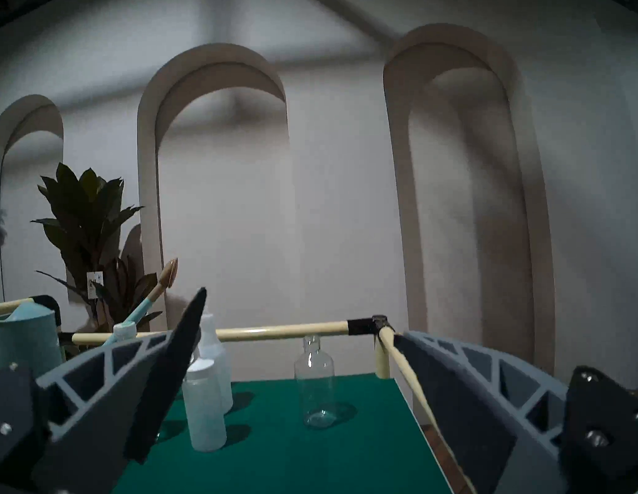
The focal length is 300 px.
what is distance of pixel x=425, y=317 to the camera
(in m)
1.64
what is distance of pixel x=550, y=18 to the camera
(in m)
1.50
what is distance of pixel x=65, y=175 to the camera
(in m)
1.10
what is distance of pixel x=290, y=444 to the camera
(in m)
0.40
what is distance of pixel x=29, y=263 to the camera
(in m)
1.61
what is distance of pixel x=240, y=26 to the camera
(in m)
1.47
